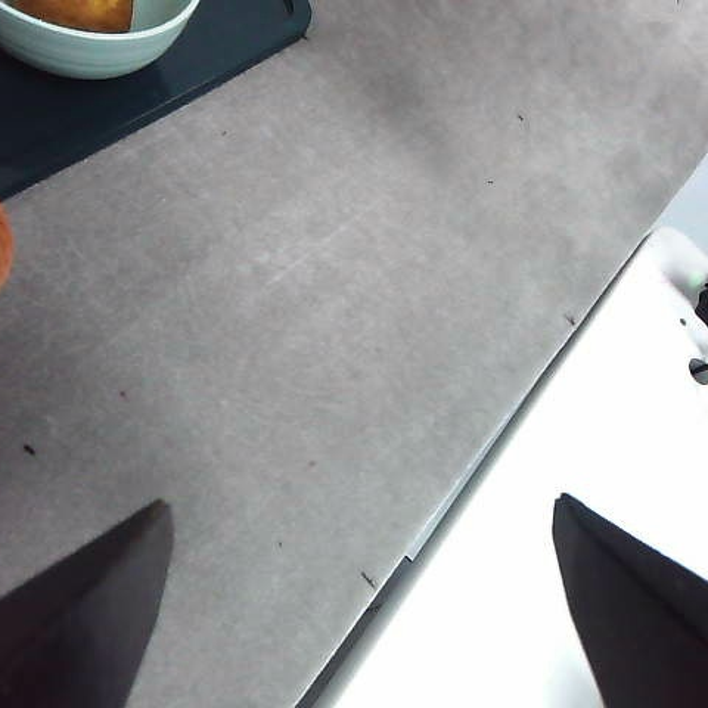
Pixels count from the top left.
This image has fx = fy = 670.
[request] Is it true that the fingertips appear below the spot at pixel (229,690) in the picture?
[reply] no
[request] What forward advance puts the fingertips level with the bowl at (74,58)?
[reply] 228 millimeters
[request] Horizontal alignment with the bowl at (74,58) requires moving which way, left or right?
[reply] left
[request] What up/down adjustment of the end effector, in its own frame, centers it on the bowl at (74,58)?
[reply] 90 millimeters up
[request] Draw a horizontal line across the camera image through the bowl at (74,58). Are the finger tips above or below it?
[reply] below
